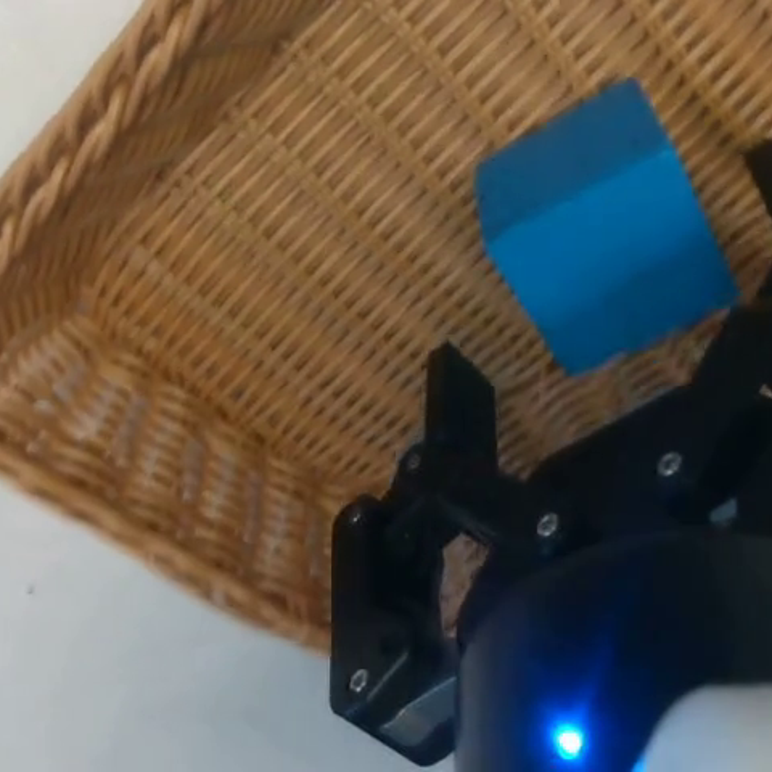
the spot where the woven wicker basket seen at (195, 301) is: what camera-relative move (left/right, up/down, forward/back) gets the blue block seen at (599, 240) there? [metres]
left: 0.117 m, down: 0.008 m, forward: 0.071 m
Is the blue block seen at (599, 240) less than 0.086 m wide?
yes
